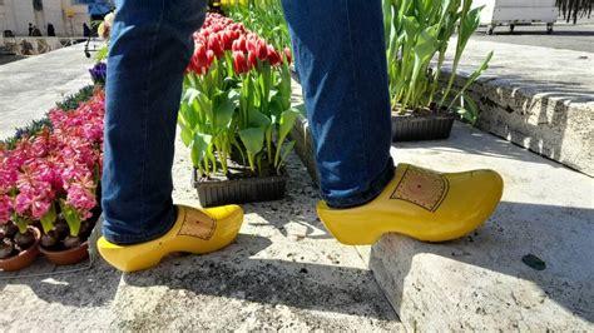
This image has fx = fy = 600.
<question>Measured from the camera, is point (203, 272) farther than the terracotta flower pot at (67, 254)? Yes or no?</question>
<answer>no</answer>
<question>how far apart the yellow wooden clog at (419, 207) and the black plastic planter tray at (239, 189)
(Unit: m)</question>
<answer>0.55 m</answer>
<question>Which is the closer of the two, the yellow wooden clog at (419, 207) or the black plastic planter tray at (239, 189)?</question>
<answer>the yellow wooden clog</answer>
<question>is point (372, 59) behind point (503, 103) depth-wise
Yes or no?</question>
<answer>no</answer>
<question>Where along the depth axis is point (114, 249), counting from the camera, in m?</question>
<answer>1.13 m</answer>
